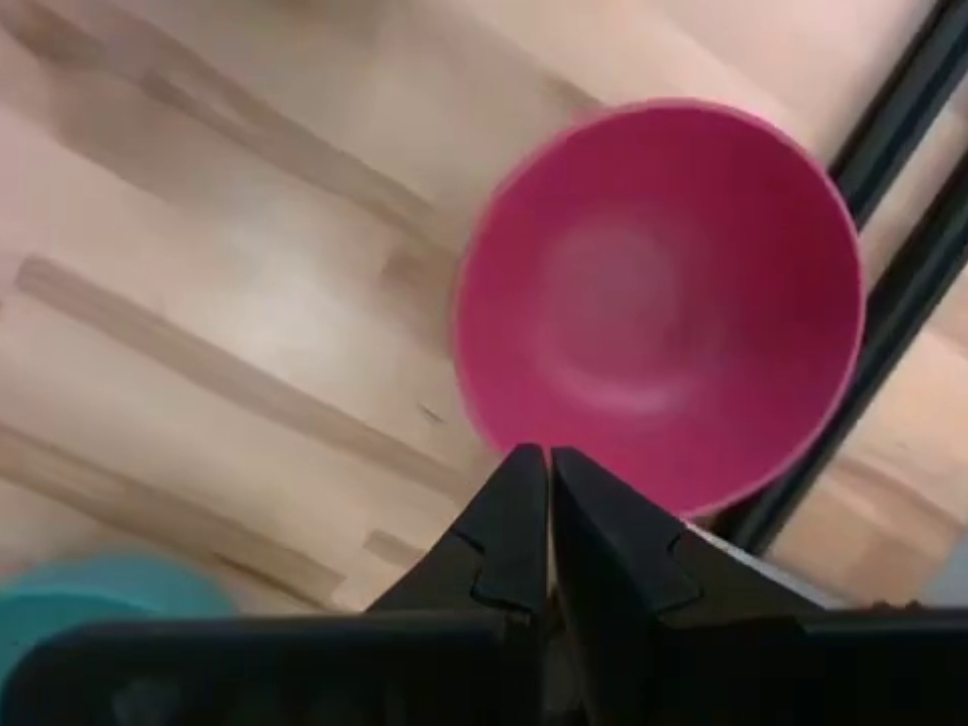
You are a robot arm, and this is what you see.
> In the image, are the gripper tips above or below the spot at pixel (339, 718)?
above
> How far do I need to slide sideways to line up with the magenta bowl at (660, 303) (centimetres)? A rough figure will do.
right by 6
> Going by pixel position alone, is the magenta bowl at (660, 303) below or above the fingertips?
above
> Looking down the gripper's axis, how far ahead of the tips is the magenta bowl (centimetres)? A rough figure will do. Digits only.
19
